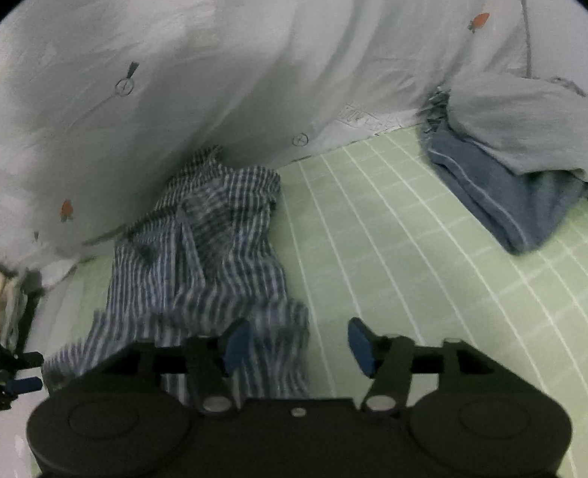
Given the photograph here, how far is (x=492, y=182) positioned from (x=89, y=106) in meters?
0.516

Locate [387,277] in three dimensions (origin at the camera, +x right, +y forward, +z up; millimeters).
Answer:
(83, 237, -33)

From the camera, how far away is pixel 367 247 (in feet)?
0.880

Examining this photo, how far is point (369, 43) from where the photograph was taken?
32.9cm

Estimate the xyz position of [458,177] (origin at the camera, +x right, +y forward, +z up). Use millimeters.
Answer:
(185, 273, 72)

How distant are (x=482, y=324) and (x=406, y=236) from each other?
116 mm

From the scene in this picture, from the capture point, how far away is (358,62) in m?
0.349

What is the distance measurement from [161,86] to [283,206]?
240 millimetres

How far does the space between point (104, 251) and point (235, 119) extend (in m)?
0.361

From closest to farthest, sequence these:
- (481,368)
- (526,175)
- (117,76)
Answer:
1. (481,368)
2. (526,175)
3. (117,76)

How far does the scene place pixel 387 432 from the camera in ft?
0.142

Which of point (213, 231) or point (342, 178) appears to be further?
point (342, 178)

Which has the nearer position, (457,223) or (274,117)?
(457,223)

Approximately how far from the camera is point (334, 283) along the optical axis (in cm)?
25.1

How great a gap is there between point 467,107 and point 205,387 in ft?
1.164

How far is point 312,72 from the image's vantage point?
0.350 metres

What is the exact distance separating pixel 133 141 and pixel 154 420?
411 millimetres

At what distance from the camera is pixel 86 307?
36.6 cm

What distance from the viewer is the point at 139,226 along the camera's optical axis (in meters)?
0.408

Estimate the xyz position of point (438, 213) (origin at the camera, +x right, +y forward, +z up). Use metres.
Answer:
(0.152, 0.267, 0.029)

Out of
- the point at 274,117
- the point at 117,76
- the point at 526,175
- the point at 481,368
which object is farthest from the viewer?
the point at 274,117

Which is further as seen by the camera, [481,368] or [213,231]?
[213,231]

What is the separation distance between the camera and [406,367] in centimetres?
6.8
